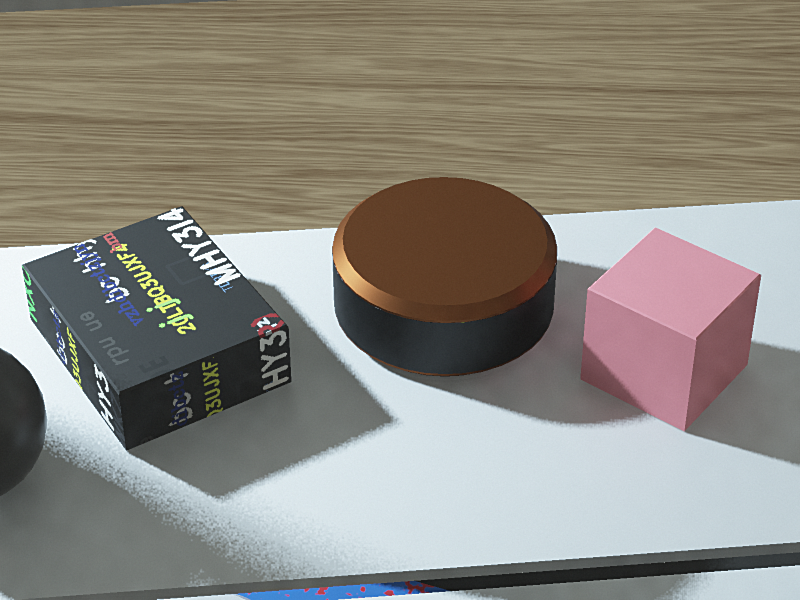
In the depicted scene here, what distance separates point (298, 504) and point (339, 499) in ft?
0.05

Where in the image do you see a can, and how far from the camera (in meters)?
(444, 276), 0.707 meters

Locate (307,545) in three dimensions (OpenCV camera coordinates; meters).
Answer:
(-0.031, 0.083, 0.653)

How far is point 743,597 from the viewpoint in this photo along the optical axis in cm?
93.5

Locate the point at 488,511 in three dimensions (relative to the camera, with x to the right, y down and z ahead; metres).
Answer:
(0.031, 0.073, 0.665)

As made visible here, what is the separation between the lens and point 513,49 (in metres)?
3.01

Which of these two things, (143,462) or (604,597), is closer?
(143,462)

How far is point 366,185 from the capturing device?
274.6cm

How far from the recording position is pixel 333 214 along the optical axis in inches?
106.09

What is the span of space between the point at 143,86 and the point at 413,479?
232.7 cm

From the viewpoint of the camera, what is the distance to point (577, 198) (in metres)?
2.72

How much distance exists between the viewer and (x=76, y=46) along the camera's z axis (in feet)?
9.91

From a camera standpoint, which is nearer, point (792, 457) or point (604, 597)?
point (792, 457)

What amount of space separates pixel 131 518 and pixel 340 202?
2.06 m

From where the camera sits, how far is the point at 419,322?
0.70m

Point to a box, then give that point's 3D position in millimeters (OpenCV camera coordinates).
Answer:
(157, 326), at (-88, 10, 695)

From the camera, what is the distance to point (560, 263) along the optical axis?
767mm

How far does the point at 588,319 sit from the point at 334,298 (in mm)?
101

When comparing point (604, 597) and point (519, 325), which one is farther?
point (604, 597)
